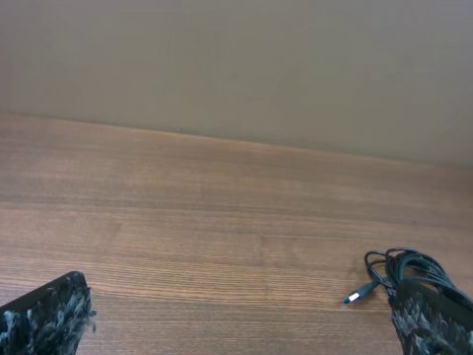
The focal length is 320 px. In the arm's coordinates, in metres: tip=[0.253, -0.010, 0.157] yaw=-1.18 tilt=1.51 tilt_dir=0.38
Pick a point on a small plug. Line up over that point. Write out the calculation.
Small plug: at (367, 289)
Where the gripper would land: below the picture
Offset right in the picture ≈ 0.150 m
Offset up in the picture ≈ 0.163 m
Picture right, in the arm's axes = (cos(yaw), sin(yaw)) = (cos(-1.18), sin(-1.18)) = (0.381, -0.925)
Picture up, in the arm's axes = (-sin(yaw), cos(yaw)) = (0.925, 0.381)
Move = offset right × picture right + offset up × picture up = 0.150 × (0.381, -0.925) + 0.163 × (0.925, 0.381) = (0.208, -0.077) m
New position = tip + move = (0.253, -0.010) + (0.208, -0.077) = (0.461, -0.087) m
Length of the move = √(0.208² + (-0.077)²) = 0.222 m
Lined up before the move (within 0.02 m)? 0.222 ≥ 0.02, so no
